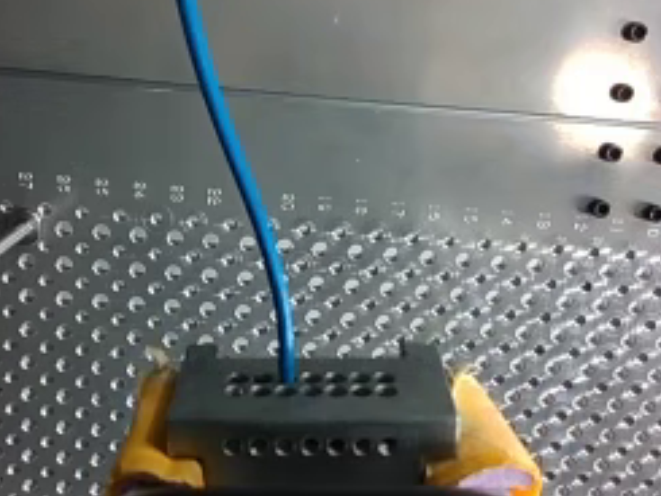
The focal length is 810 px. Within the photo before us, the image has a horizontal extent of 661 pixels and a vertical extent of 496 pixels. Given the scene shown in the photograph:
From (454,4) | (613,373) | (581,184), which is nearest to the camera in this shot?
(454,4)

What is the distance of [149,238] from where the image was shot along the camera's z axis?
44.1 cm

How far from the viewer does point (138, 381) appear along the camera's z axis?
0.462 m

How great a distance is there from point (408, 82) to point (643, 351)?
206 millimetres

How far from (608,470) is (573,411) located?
4.7 cm

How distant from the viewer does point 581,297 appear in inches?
18.19

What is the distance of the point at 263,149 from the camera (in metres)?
0.432

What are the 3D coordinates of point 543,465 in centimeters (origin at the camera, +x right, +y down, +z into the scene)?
(12.8, 13.1, 49.0)

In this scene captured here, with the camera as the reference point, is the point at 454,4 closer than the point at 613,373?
Yes

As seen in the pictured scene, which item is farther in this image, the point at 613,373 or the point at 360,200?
the point at 613,373

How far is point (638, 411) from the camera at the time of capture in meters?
0.482

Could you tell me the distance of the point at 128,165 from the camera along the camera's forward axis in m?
0.431

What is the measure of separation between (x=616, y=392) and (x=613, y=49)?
7.60 inches

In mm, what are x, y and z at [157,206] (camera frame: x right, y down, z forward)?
(-93, -23, 437)

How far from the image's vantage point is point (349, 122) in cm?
43.0

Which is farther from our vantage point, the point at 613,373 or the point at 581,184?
the point at 613,373

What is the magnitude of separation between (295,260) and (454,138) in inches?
4.21

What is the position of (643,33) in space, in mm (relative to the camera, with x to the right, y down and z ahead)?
(156, -107, 421)

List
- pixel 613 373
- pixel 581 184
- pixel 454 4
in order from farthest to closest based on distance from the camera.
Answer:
pixel 613 373
pixel 581 184
pixel 454 4

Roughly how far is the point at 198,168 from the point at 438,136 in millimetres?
128

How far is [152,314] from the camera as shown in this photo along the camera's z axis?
452 mm

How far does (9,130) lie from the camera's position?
0.423m

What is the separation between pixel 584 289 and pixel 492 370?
0.225 ft
